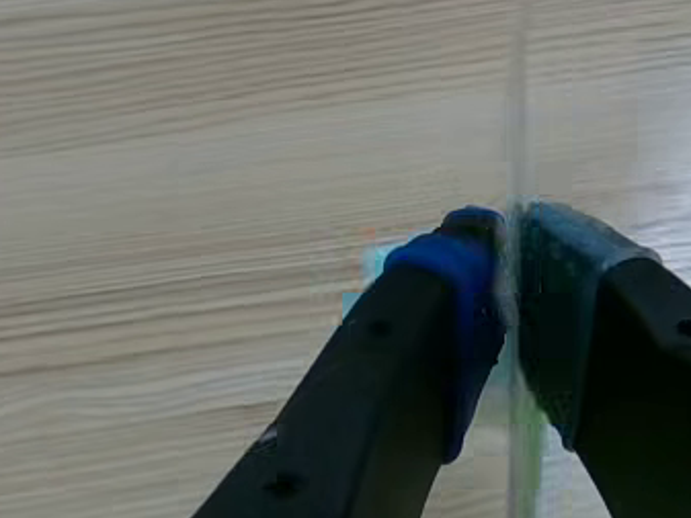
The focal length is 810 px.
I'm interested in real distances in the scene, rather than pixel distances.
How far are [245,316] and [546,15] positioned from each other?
16.6 centimetres

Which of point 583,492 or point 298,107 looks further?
point 298,107

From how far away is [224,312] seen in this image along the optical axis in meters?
0.262

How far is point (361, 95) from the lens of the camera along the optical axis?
11.82 inches

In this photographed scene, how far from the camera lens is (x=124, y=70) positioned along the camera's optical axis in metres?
0.325

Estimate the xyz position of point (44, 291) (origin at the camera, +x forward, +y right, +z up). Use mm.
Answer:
(277, -97, -10)

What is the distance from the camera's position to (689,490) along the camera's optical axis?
0.081 meters

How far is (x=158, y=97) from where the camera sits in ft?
1.030

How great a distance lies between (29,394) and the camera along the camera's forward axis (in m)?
0.258

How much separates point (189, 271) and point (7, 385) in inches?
2.49

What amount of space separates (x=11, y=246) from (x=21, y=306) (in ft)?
0.081

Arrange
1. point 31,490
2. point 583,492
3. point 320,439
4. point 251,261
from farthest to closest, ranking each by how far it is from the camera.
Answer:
point 251,261, point 31,490, point 583,492, point 320,439

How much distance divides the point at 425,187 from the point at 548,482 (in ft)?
0.347

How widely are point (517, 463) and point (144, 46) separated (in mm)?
219

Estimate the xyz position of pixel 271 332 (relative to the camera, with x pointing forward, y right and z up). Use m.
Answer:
(0.256, -0.022, -0.022)

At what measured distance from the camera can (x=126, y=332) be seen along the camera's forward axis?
264 millimetres

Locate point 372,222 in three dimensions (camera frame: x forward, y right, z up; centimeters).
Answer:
(27.1, 0.9, 1.3)

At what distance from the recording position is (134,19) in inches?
13.34

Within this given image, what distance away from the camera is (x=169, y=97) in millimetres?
313

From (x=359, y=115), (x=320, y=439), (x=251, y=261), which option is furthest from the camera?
(x=359, y=115)

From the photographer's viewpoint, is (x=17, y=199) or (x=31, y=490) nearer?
(x=31, y=490)

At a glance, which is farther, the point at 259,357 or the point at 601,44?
the point at 601,44

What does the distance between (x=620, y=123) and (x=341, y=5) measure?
0.409ft
